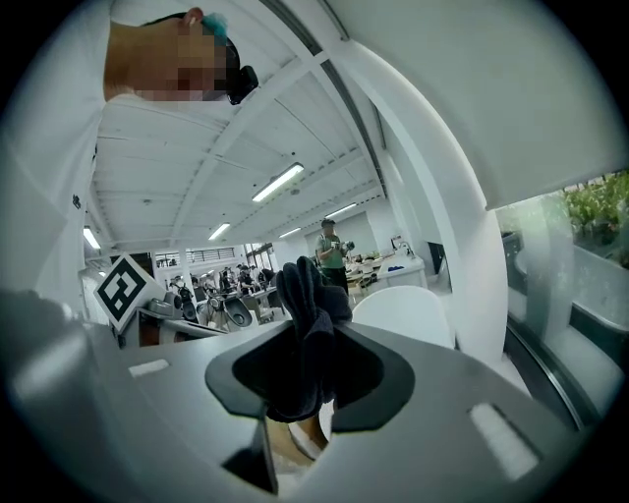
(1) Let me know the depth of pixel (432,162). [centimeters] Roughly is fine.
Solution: 43 centimeters
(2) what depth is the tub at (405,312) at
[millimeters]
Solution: 1080 millimeters
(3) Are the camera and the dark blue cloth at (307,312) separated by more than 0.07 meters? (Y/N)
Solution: Y
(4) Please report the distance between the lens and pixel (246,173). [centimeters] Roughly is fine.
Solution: 222 centimeters
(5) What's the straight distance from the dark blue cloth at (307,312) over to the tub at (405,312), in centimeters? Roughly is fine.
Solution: 135 centimeters
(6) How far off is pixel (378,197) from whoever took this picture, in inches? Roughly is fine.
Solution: 171 inches
